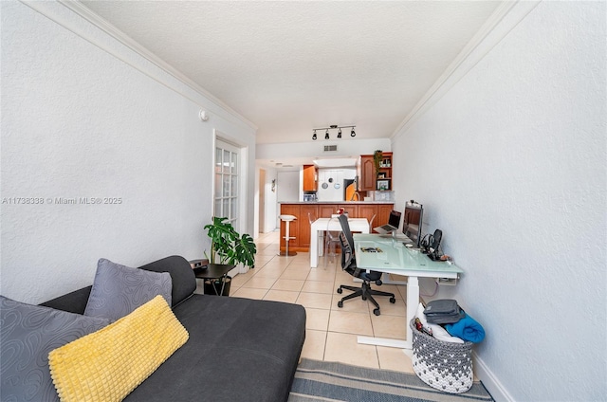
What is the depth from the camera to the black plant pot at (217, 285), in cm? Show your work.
Edge pixels: (203, 286), (230, 286)
Actual size across the view: about 30.0 cm
Size in pixels = 230 - 203 = 27 px
Focal length: about 230 px
Depth = focal length * actual size / size in pixels = 230 * 30.0 / 27 = 255.6 cm
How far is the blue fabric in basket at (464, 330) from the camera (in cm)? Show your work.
Edge pixels: (443, 327), (485, 336)
Actual size across the view: about 28.5 cm
Size in pixels = sqrt((485 - 443)^2 + (336 - 327)^2) = 43 px
Depth = focal length * actual size / size in pixels = 230 * 28.5 / 43 = 152.4 cm
